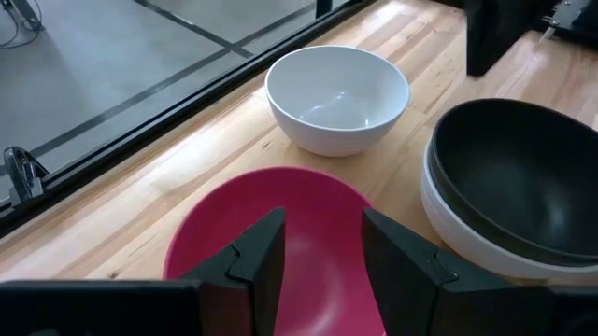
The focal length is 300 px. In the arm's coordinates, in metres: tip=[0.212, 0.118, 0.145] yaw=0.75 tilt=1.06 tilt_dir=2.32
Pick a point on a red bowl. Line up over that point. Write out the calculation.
Red bowl: pixel (327, 303)
Going straight down, the gripper lands at: (313, 335)
Error right in the image ≈ 0.012 m
Error up in the image ≈ 0.020 m
Image right, in the arm's axes = (cos(yaw), sin(yaw)) = (cos(0.75), sin(0.75)) = (0.732, 0.682)
Image up, in the arm's axes = (-sin(yaw), cos(yaw)) = (-0.682, 0.732)
Move = error right × image right + error up × image up = 0.012 × (0.732, 0.682) + 0.020 × (-0.682, 0.732) = (-0.005, 0.023) m
New position = tip + move = (0.212, 0.118) + (-0.005, 0.023) = (0.207, 0.141) m
Length of the move = √((-0.005)² + 0.023²) = 0.024 m
Lined up already (within 0.02 m)? 0.024 ≥ 0.02, so no
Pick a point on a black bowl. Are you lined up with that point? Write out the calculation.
Black bowl: pixel (514, 158)
Going straight down, the gripper lands at: (313, 335)
Error right in the image ≈ 0.190 m
Error up in the image ≈ 0.137 m
Image right, in the arm's axes = (cos(yaw), sin(yaw)) = (cos(0.75), sin(0.75)) = (0.732, 0.682)
Image up, in the arm's axes = (-sin(yaw), cos(yaw)) = (-0.682, 0.732)
Move = error right × image right + error up × image up = 0.190 × (0.732, 0.682) + 0.137 × (-0.682, 0.732) = (0.046, 0.230) m
New position = tip + move = (0.212, 0.118) + (0.046, 0.230) = (0.258, 0.348) m
Length of the move = √(0.046² + 0.230²) = 0.235 m
Lined up (within 0.02 m)? 0.235 ≥ 0.02, so no
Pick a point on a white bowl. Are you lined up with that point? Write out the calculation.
White bowl: pixel (337, 89)
Going straight down, the gripper lands at: (313, 335)
Error right in the image ≈ 0.037 m
Error up in the image ≈ 0.276 m
Image right, in the arm's axes = (cos(yaw), sin(yaw)) = (cos(0.75), sin(0.75)) = (0.732, 0.682)
Image up, in the arm's axes = (-sin(yaw), cos(yaw)) = (-0.682, 0.732)
Move = error right × image right + error up × image up = 0.037 × (0.732, 0.682) + 0.276 × (-0.682, 0.732) = (-0.161, 0.227) m
New position = tip + move = (0.212, 0.118) + (-0.161, 0.227) = (0.051, 0.345) m
Length of the move = √((-0.161)² + 0.227²) = 0.278 m
Lined up (within 0.02 m)? 0.278 ≥ 0.02, so no
